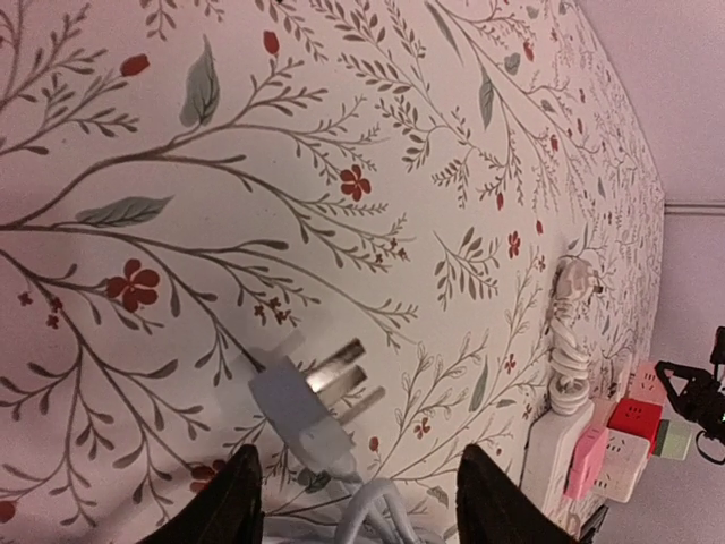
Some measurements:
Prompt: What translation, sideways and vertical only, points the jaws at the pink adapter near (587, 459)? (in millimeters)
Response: Correction is 194 millimetres to the right and 172 millimetres down.

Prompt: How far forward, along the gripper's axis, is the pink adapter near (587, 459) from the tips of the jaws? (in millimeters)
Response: About 107 millimetres.

